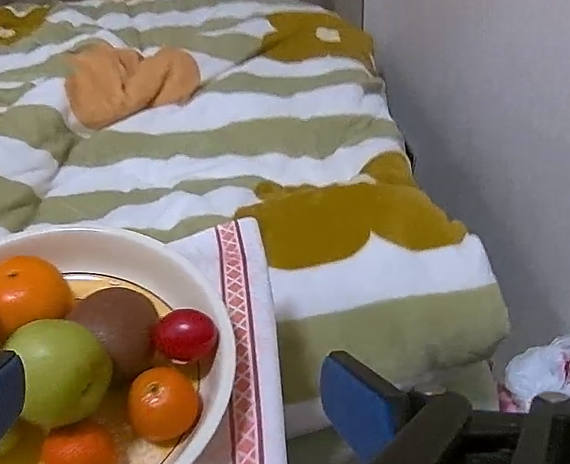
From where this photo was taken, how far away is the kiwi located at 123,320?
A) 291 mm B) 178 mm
A)
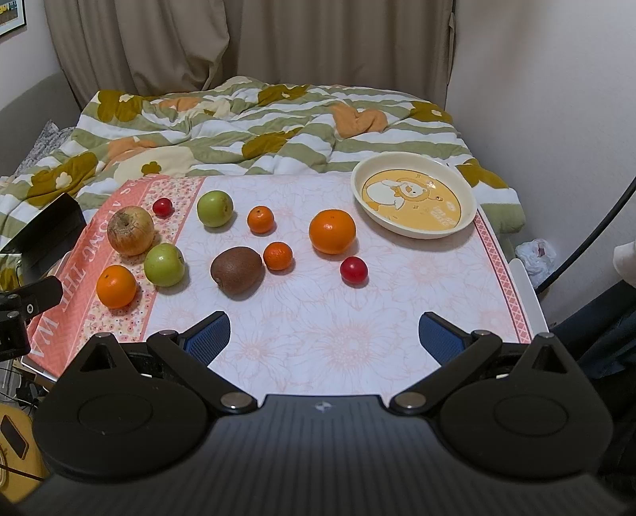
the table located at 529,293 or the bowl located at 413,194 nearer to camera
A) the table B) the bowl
A)
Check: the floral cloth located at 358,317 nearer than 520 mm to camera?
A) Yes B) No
A)
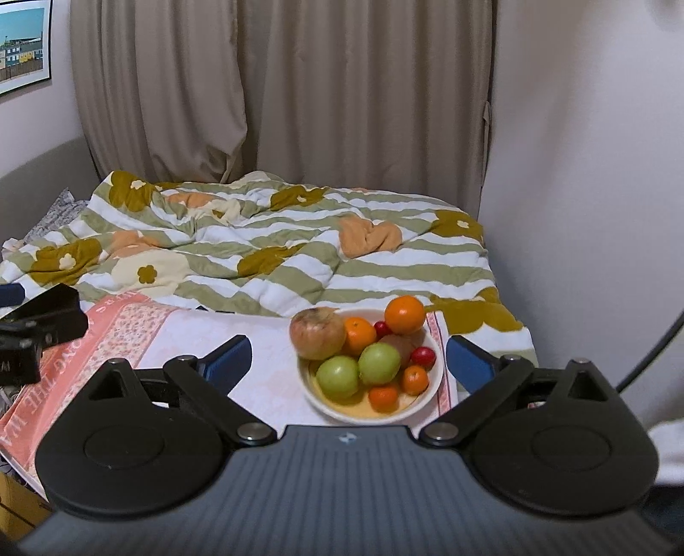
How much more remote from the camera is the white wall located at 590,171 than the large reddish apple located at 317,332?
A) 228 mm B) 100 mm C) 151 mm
A)
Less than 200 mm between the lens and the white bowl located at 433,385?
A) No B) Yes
A)
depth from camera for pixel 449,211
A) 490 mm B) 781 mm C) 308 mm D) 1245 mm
D)
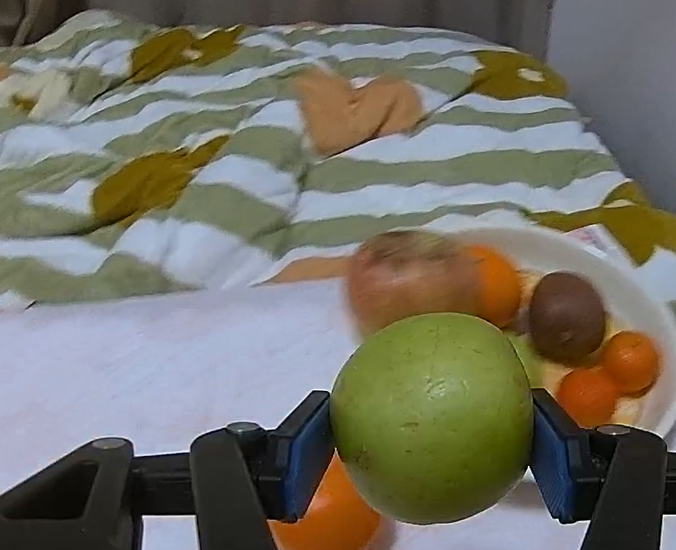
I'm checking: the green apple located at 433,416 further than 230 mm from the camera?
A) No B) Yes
A)
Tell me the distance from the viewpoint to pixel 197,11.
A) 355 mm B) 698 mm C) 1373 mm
C)
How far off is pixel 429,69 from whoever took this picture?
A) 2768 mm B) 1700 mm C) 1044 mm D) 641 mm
C)
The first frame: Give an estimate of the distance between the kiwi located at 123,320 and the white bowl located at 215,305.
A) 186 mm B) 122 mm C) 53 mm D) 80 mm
C)
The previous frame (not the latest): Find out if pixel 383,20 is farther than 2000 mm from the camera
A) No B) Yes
A)
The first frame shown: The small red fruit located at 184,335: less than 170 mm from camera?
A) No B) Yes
A)
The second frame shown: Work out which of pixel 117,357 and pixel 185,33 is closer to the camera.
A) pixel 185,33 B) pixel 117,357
B)
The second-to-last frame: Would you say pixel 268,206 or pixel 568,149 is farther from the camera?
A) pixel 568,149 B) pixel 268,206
B)
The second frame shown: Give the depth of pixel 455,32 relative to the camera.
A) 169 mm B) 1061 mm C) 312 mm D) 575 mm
B)
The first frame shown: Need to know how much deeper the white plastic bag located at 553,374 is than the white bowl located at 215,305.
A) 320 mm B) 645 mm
A)
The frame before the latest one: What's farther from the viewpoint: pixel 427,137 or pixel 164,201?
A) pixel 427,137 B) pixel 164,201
A)
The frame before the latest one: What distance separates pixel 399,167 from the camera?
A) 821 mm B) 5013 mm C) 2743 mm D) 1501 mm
D)
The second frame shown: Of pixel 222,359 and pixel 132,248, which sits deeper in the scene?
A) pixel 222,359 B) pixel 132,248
B)
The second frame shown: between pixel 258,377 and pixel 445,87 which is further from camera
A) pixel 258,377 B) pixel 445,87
B)
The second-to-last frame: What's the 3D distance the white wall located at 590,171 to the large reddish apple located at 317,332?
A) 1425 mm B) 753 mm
B)
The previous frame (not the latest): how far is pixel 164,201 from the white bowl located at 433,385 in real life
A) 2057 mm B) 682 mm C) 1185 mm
C)
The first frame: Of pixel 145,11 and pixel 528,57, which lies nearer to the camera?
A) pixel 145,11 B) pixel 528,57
B)
